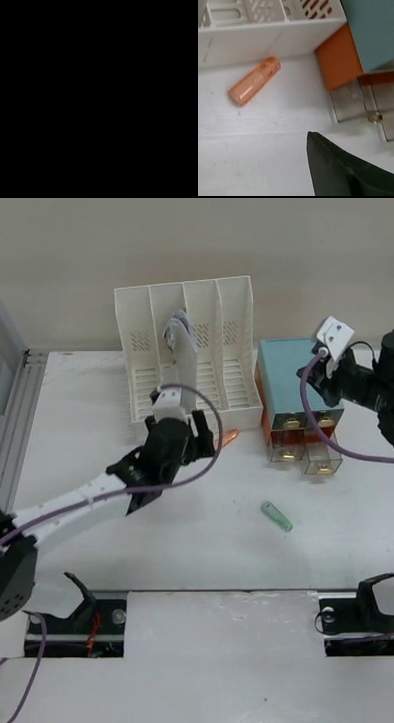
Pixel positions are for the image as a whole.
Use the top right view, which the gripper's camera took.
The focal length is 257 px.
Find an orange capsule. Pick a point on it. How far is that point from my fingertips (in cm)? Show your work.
Where the fingertips would meet: at (249, 137), depth ≈ 14.9 cm
Orange capsule: at (255, 79), depth ≈ 32.4 cm
Ahead = object depth - fingertip depth = 32.4 - 14.9 = 17.5 cm
Right of the fingertips ≈ 0.2 cm
Down from the fingertips ≈ -5.4 cm
Straight-line distance = sqrt(ahead^2 + right^2 + down^2) = sqrt(17.5^2 + 0.2^2 + (-5.4)^2) = 18.3 cm
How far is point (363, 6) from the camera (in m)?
0.284
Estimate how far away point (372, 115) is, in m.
0.332
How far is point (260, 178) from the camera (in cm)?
30.9
